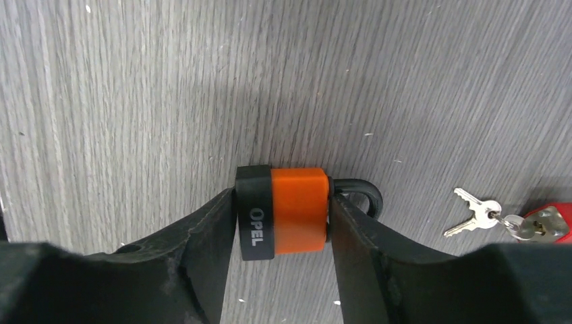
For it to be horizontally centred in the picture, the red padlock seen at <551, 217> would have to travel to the left.
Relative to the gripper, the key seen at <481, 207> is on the right.
